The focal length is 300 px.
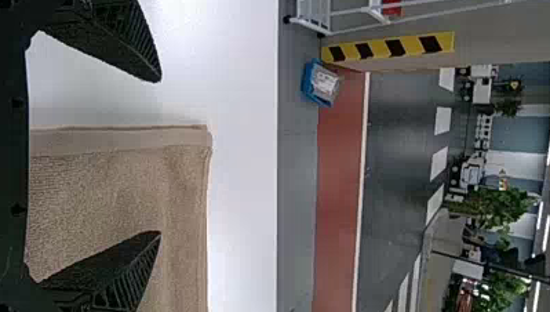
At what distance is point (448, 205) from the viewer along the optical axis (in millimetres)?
7496

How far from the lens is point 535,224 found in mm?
10194

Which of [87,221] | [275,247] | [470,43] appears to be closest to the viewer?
[87,221]

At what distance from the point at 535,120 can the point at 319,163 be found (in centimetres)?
1293.1

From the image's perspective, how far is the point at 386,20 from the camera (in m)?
1.630

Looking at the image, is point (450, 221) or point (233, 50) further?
point (450, 221)

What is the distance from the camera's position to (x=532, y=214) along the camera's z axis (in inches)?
404.36

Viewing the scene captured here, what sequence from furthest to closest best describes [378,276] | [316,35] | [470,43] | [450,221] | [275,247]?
[450,221], [378,276], [316,35], [470,43], [275,247]

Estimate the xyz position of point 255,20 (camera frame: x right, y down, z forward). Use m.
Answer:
(-0.023, -0.159, 0.349)

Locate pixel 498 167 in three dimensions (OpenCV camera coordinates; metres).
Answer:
(8.912, 0.467, 11.695)

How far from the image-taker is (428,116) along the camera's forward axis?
508.3 centimetres

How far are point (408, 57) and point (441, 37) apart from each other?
298 millimetres

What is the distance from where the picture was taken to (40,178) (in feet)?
0.674

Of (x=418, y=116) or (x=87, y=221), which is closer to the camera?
(x=87, y=221)

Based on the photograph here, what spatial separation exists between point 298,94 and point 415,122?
10.551 feet

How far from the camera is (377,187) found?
3.354 metres

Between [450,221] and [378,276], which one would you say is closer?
[378,276]

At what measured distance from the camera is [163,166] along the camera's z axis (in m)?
0.280

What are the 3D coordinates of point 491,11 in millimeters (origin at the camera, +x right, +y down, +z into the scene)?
(1057, -704, 1430)

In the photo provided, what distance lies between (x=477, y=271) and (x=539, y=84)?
716.1 centimetres

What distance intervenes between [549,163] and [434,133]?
783.3cm

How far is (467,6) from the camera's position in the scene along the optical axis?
1.476 metres

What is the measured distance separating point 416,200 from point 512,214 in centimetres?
412.0
